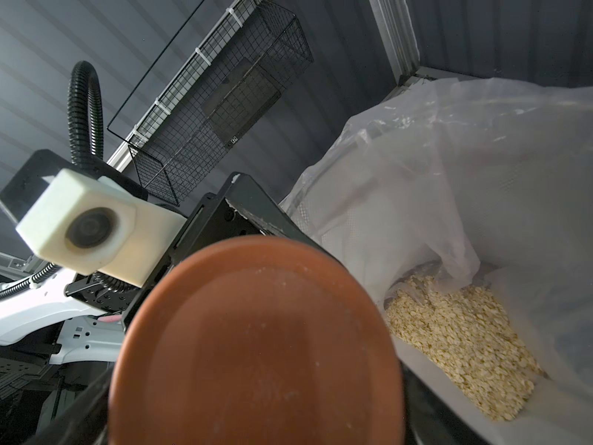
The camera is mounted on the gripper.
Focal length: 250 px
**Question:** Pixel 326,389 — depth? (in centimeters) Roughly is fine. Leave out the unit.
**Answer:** 7

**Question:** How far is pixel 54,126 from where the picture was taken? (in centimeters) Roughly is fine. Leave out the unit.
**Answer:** 42

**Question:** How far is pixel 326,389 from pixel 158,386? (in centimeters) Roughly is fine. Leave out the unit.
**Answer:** 4

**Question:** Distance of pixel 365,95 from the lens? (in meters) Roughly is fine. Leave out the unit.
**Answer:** 0.70

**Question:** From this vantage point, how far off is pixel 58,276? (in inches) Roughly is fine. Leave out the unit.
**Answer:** 9

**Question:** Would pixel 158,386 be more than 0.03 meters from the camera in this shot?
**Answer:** Yes

